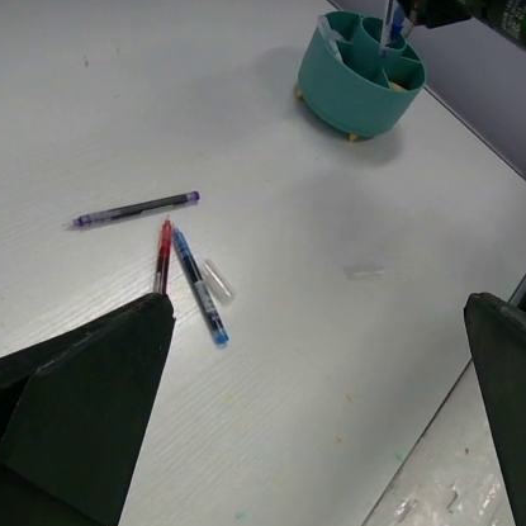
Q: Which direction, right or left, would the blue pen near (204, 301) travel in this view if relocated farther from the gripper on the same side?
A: left
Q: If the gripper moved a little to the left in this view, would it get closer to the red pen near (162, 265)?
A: yes
